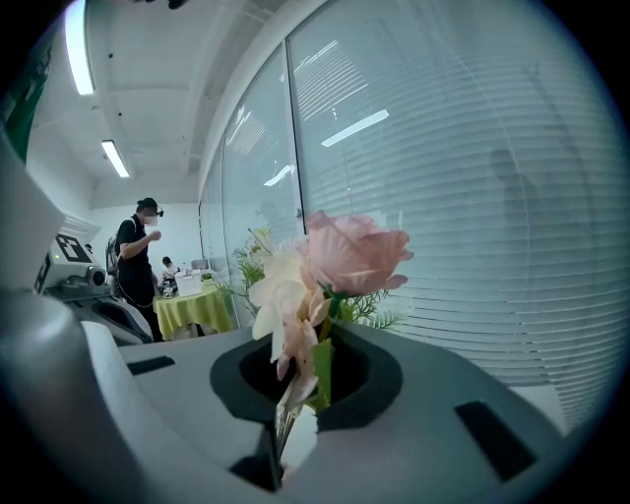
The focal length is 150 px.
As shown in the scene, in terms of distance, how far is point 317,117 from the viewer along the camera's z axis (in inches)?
15.69

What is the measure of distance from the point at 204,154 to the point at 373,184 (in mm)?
3209

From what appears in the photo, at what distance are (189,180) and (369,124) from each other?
409.7 cm

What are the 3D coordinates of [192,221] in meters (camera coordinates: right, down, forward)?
(-3.096, -0.664, 3.174)

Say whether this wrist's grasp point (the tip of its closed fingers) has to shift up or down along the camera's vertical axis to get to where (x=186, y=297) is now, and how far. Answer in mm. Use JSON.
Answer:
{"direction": "down", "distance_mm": 426}

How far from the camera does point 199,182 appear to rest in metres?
2.724

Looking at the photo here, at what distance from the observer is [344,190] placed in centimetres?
37.4

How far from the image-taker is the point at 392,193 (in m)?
0.290

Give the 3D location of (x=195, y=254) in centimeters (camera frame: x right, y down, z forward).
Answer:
(-303.8, 17.2, 325.2)

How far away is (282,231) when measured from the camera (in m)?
0.576

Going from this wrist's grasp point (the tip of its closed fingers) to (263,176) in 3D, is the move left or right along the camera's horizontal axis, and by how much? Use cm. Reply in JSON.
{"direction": "left", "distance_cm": 23.0}

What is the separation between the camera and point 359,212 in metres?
0.351

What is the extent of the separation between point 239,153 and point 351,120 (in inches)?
35.37

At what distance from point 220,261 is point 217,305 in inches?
19.13

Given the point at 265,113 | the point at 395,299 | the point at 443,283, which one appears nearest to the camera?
the point at 443,283

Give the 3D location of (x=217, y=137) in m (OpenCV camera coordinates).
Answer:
(-1.214, -1.399, 1.425)

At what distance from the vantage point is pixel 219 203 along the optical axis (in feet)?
4.543

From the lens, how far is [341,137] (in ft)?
1.166

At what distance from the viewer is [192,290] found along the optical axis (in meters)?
1.208

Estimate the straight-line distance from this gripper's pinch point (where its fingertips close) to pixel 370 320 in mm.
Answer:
323

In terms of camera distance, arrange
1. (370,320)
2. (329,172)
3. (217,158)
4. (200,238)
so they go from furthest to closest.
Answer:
(200,238) > (217,158) > (329,172) > (370,320)

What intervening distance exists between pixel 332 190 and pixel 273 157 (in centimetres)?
36.9

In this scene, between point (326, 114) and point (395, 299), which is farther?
point (326, 114)

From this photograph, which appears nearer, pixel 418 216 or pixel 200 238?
pixel 418 216

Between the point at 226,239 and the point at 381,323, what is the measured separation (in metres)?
1.335

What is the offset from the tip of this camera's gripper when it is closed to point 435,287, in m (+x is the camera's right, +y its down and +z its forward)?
(0.252, 0.027, 0.136)

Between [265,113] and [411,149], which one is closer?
[411,149]
